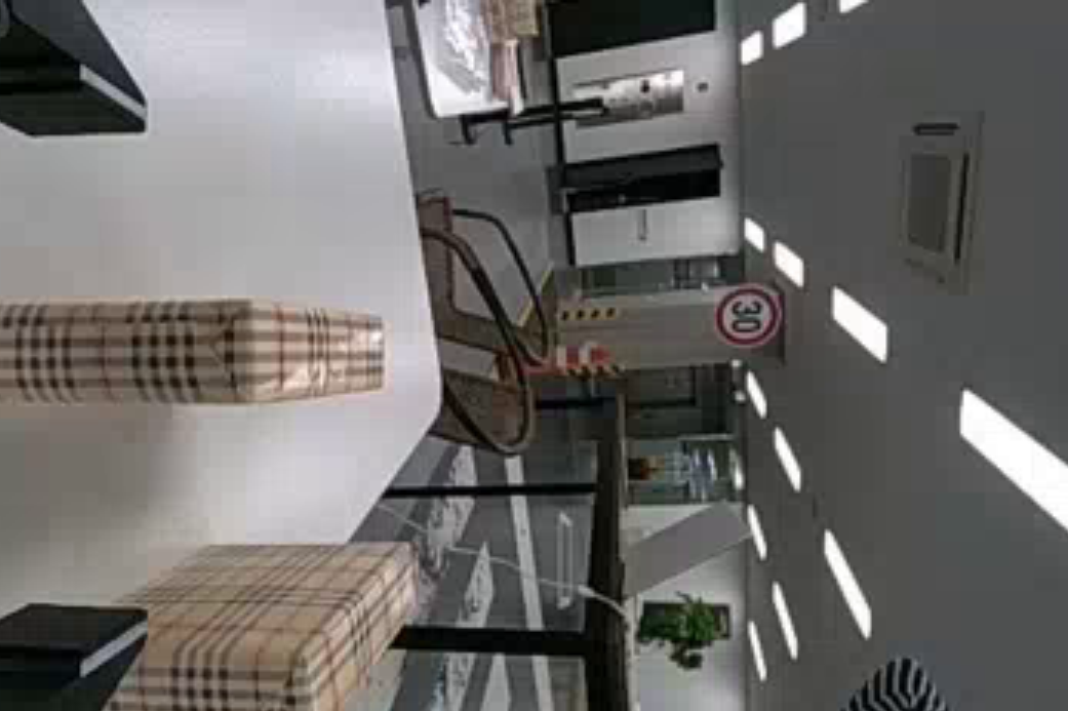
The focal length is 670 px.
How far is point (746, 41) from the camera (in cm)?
872.6
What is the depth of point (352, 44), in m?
0.564
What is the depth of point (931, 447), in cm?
403.9
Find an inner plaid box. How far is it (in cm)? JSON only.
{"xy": [173, 355], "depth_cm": 20.1}
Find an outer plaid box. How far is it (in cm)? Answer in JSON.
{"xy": [278, 632], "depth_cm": 22.0}
